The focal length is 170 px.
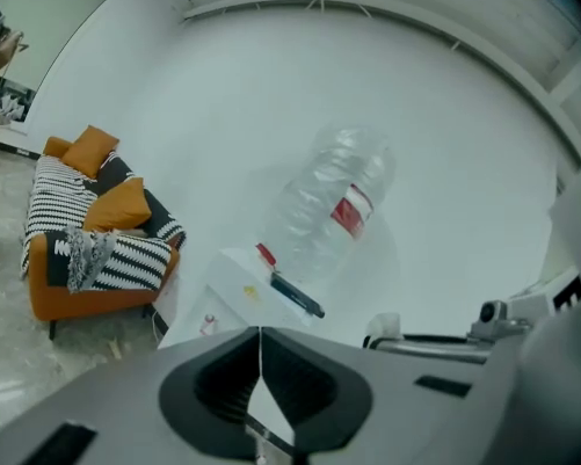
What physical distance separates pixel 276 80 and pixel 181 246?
3.690 ft

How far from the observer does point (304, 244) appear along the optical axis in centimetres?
44.2

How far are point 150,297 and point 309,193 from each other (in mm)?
1002

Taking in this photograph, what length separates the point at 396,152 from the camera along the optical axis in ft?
2.309

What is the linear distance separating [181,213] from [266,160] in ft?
1.819

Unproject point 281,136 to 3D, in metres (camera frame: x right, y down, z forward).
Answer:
(-0.035, -0.477, 0.814)

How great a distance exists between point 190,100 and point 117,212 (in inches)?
39.33

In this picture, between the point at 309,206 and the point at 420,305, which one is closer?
the point at 309,206

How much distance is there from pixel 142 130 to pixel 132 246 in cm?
128.3

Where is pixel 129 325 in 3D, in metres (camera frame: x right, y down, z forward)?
(-0.905, 0.534, 0.668)

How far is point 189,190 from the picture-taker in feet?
2.879

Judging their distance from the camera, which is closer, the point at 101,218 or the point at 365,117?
the point at 101,218

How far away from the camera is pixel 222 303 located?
416 millimetres

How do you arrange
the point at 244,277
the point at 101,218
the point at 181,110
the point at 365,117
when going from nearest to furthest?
the point at 244,277
the point at 101,218
the point at 365,117
the point at 181,110

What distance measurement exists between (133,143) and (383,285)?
6.686 feet

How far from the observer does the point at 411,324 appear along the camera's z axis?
0.599 metres

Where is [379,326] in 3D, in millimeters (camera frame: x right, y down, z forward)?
(66, 66, 112)

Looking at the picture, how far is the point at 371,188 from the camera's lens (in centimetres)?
44.6

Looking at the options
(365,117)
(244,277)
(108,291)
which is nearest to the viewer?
(244,277)

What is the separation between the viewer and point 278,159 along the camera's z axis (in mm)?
800

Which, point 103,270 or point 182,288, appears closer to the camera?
point 103,270

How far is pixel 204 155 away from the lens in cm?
88.9

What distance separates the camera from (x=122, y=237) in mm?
515
